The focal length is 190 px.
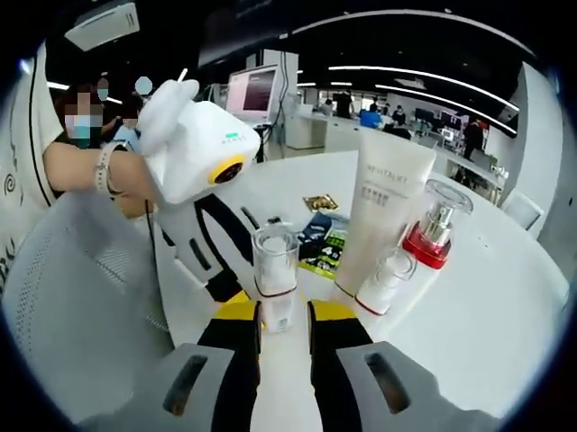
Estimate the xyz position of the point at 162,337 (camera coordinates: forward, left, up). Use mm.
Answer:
(154, 142, -139)

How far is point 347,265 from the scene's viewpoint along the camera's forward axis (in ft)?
0.563

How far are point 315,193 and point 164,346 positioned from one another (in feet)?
1.404

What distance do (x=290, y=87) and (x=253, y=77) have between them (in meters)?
3.779

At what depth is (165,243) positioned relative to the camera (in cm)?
28.7

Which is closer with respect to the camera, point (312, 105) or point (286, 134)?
point (312, 105)

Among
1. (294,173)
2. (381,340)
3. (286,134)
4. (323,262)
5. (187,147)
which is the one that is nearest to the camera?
(187,147)

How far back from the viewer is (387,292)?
106 millimetres

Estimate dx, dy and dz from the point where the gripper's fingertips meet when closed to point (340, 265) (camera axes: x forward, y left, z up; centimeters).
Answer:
(5.8, -4.5, 0.6)

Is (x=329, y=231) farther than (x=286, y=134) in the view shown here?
No

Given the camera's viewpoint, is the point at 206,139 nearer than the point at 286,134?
Yes

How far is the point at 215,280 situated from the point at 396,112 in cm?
528.8

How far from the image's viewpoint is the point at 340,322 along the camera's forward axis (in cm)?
7.9

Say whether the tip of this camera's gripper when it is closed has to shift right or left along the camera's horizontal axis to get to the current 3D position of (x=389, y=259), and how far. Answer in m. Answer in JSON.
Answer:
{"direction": "right", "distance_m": 0.056}

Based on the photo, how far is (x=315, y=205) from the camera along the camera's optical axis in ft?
1.324

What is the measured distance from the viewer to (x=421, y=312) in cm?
18.0

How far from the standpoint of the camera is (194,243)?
0.442ft

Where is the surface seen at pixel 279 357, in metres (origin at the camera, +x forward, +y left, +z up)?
(0.151, 0.005, -0.139)

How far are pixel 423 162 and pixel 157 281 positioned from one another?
0.334m

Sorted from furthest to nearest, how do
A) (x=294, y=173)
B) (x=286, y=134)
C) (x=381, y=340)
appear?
(x=286, y=134)
(x=294, y=173)
(x=381, y=340)

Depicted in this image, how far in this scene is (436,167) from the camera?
5.182 feet

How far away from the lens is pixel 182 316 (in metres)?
0.180

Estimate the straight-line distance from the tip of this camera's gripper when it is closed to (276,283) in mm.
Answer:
19

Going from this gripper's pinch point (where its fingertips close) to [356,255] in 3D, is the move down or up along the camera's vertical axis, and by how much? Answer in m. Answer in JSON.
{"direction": "up", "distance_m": 0.022}

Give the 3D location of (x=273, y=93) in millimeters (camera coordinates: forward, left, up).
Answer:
(584, 41, 448)

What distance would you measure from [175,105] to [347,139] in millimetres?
2843

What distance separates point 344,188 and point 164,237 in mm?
447
